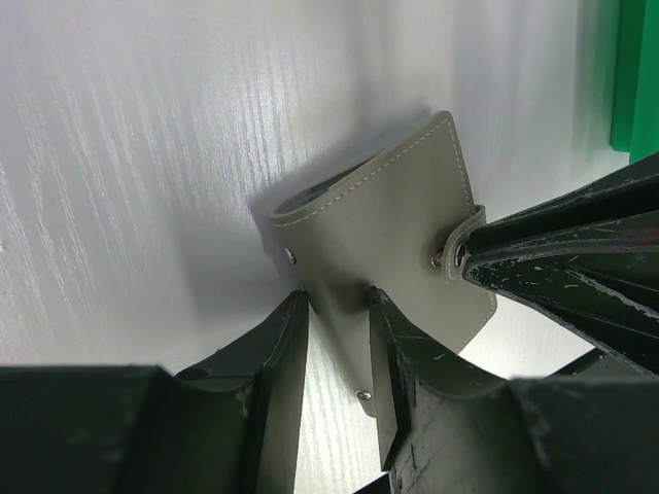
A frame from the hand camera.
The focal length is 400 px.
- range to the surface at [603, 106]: 21.5 centimetres
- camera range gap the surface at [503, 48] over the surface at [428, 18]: 2.2 centimetres
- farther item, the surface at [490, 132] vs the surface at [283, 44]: the surface at [490, 132]
